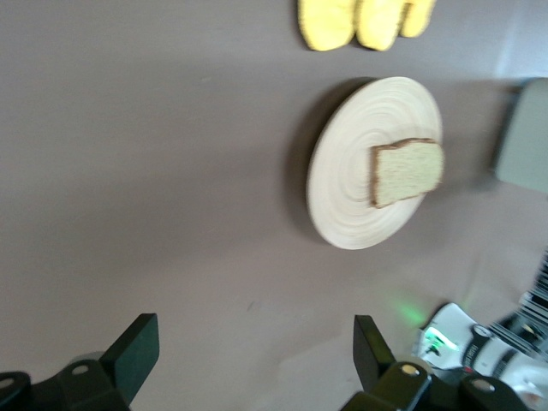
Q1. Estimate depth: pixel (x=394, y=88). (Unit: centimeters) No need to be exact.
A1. It's 52 centimeters away.

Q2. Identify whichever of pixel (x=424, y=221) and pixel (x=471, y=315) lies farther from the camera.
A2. I'd go with pixel (x=471, y=315).

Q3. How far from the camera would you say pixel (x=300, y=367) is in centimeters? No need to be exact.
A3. 73 centimeters or so.

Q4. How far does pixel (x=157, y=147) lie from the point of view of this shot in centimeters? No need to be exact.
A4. I'd estimate 40 centimeters.

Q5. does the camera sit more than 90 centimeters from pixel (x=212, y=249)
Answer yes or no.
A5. No.

